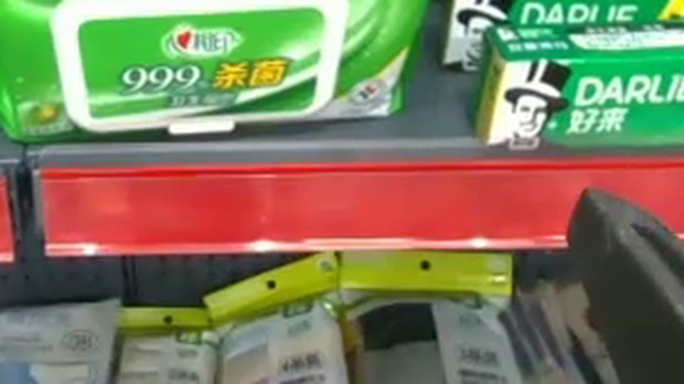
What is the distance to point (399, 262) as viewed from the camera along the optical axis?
2.492 ft

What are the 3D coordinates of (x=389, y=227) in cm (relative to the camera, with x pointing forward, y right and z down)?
(36.0, 2.0, 1.6)

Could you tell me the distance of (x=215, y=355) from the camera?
0.74 m

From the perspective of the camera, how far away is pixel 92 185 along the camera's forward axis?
1.099ft

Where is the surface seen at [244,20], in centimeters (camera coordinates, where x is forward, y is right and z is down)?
(30.6, -3.7, -6.4)

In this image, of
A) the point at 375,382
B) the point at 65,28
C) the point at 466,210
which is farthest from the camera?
the point at 375,382

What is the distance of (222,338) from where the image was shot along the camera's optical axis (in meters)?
0.75

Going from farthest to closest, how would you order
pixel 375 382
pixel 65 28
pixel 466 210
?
1. pixel 375 382
2. pixel 466 210
3. pixel 65 28

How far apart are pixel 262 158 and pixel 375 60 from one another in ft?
0.20

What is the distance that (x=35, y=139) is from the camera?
341 millimetres

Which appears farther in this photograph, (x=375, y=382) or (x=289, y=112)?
(x=375, y=382)

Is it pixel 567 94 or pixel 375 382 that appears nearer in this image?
pixel 567 94

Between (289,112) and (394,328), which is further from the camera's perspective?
(394,328)

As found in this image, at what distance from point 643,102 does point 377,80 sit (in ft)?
0.37

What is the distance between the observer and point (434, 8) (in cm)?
43.1

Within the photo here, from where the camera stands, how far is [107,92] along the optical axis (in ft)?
1.04

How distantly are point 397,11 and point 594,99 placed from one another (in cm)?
9.5

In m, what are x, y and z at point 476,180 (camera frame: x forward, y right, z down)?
(0.365, 0.056, -0.004)

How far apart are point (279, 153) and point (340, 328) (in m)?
0.40

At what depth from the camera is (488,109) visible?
363mm

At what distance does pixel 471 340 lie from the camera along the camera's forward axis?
707 mm

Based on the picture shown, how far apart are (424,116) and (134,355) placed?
447 millimetres

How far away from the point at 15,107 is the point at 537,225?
0.23m
